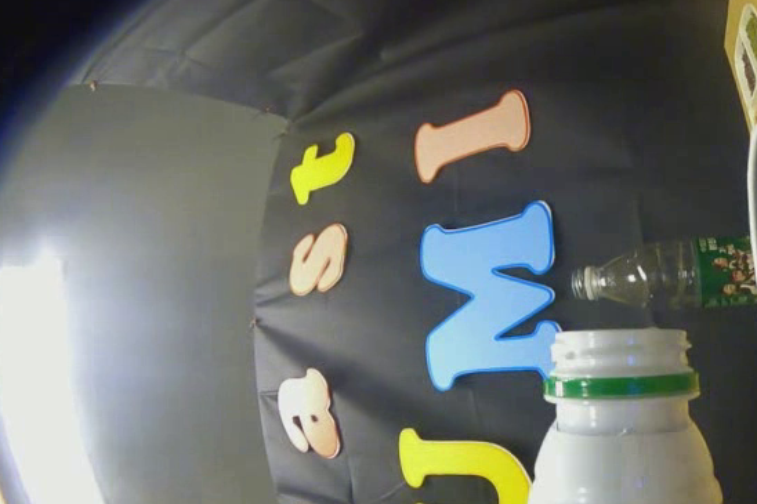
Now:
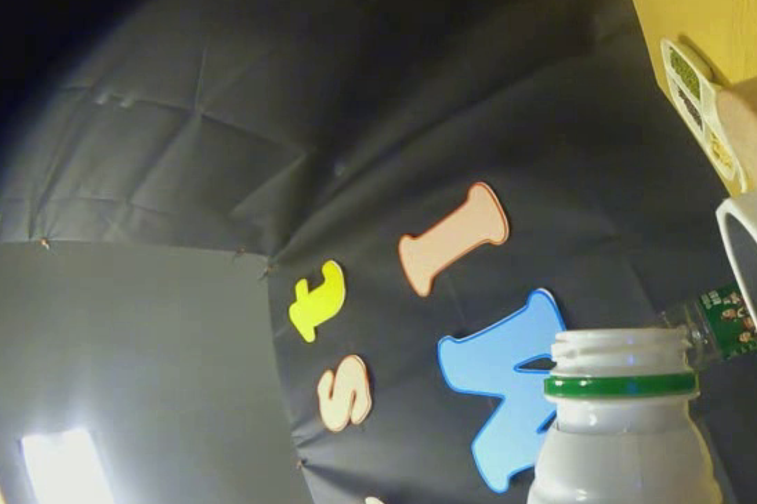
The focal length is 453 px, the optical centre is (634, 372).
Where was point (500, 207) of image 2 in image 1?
[528, 117]
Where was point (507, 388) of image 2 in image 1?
[479, 288]
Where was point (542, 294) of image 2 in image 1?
[540, 207]
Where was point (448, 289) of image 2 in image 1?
[451, 180]
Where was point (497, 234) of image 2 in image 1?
[517, 141]
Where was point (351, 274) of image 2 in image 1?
[362, 148]
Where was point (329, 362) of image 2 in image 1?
[313, 226]
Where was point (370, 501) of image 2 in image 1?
[311, 373]
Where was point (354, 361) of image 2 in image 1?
[338, 229]
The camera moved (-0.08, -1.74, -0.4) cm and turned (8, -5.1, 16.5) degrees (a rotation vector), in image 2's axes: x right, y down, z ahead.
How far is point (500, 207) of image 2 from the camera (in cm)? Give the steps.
In image 1: (528, 117)
Lens distortion: too large to triangulate
Estimated depth ≈ 86.3 cm
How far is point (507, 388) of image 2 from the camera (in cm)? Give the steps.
In image 1: (479, 288)
Lens distortion: too large to triangulate
Estimated depth ≈ 84.8 cm
